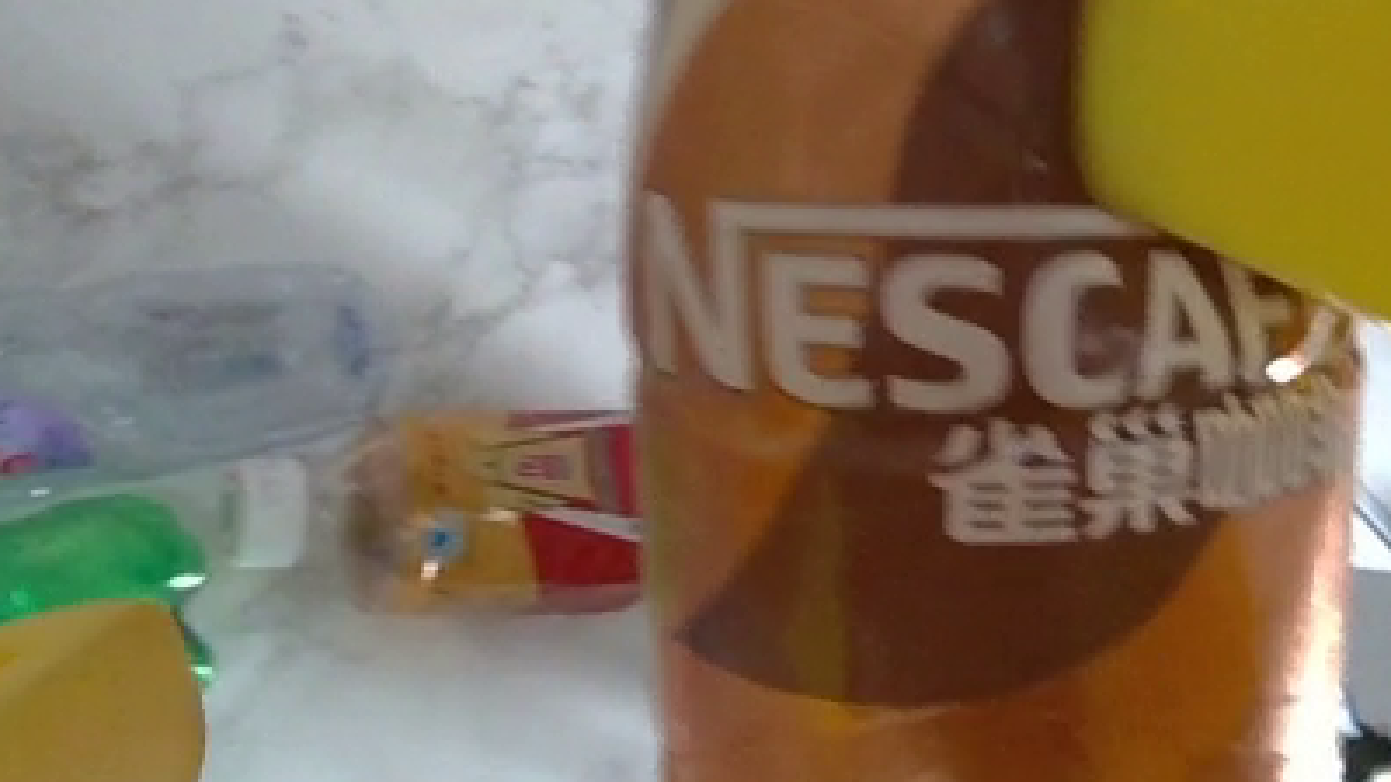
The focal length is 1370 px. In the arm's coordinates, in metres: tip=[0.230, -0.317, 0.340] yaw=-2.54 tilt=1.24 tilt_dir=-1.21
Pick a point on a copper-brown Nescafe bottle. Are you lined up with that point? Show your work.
Copper-brown Nescafe bottle: pixel (999, 300)
Going straight down, the gripper lands at: (833, 682)
Error right in the picture ≈ -0.006 m (measured parallel to the ground, though from here the point appears right of the landing spot)
Error up in the picture ≈ 0.015 m
Picture right, in the arm's axes = (cos(yaw), sin(yaw)) = (cos(-2.54), sin(-2.54)) = (-0.824, -0.566)
Picture up, in the arm's axes = (-sin(yaw), cos(yaw)) = (0.566, -0.824)
Move = error right · picture right + error up · picture up = -0.006 · (-0.824, -0.566) + 0.015 · (0.566, -0.824) = (0.013, -0.009) m
Goal = tip + move = (0.230, -0.317) + (0.013, -0.009) = (0.243, -0.326) m
Length of the move = √(0.013² + (-0.009)²) = 0.016 m
Lined up (within 0.02 m)? 0.016 < 0.02, so yes
